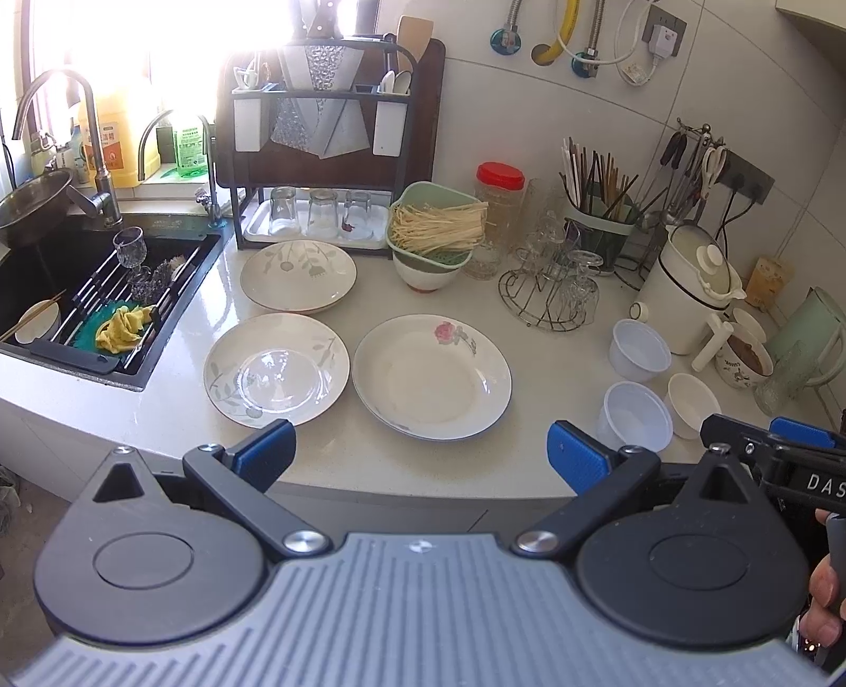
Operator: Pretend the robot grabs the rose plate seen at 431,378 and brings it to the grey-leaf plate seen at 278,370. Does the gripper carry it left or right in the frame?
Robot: left
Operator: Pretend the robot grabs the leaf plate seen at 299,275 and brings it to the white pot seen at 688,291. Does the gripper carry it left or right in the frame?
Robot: right
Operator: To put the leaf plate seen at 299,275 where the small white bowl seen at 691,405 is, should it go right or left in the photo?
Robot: right
